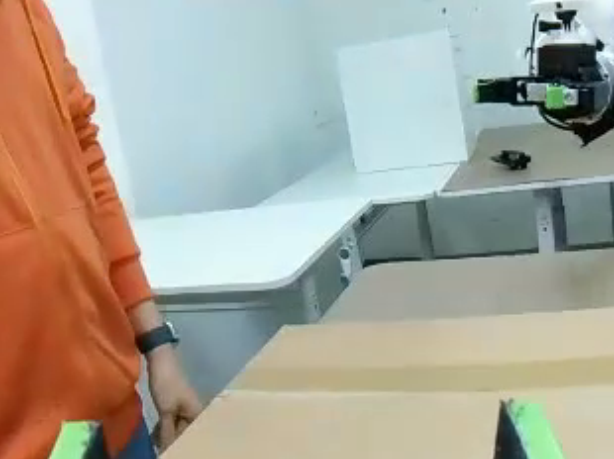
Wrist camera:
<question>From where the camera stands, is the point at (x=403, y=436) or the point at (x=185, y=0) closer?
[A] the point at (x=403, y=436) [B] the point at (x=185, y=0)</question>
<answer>A</answer>
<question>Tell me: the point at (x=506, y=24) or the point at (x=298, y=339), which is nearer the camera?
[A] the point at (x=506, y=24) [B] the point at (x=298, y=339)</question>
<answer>B</answer>
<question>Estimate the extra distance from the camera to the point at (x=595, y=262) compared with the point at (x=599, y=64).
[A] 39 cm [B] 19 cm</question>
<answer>B</answer>
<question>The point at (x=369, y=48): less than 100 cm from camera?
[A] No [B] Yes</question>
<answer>A</answer>
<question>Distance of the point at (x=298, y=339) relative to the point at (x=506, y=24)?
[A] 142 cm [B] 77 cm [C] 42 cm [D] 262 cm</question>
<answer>D</answer>
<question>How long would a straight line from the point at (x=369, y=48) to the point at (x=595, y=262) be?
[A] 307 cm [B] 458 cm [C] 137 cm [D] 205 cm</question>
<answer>C</answer>
